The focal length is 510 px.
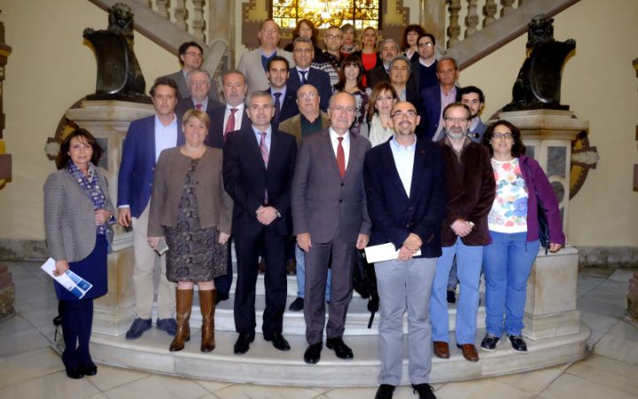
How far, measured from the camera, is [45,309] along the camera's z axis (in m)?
4.73

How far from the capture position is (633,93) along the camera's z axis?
6445 mm

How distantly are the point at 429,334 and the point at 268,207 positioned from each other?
126 centimetres

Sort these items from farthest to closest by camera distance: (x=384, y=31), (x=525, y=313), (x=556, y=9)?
(x=384, y=31)
(x=556, y=9)
(x=525, y=313)

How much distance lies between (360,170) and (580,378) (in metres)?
2.12

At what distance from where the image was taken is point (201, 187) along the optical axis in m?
3.29

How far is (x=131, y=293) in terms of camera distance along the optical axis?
3.85 meters

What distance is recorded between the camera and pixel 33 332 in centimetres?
418

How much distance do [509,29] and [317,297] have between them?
4353 mm

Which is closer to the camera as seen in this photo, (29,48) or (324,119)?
(324,119)

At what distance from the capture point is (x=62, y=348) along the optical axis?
3.81m

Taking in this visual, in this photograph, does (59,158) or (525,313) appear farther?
(525,313)

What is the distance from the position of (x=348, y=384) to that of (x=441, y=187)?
140cm

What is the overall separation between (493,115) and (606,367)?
3.46 metres

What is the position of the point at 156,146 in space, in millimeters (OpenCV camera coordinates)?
(-1147, -372, 3594)

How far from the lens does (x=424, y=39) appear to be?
4.68 m

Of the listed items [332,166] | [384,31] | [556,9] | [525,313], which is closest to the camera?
[332,166]

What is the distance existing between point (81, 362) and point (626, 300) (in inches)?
190

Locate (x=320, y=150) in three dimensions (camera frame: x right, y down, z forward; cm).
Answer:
(1, -31, 321)

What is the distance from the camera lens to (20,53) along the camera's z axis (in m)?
6.37

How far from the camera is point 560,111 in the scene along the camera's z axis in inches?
150

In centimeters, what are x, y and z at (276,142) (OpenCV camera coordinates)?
(-28, -37, 333)

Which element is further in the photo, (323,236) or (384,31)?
(384,31)
